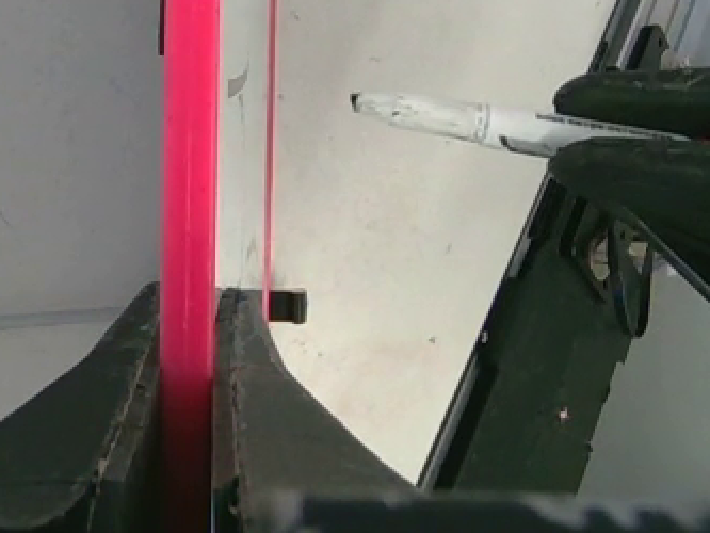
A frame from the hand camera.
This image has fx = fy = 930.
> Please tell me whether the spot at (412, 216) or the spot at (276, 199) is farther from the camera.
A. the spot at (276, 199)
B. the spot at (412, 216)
B
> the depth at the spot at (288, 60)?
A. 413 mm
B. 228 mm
A
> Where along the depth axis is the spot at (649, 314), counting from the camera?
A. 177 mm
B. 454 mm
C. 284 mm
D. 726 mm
D
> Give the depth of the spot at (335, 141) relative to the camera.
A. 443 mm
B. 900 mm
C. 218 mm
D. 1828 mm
A
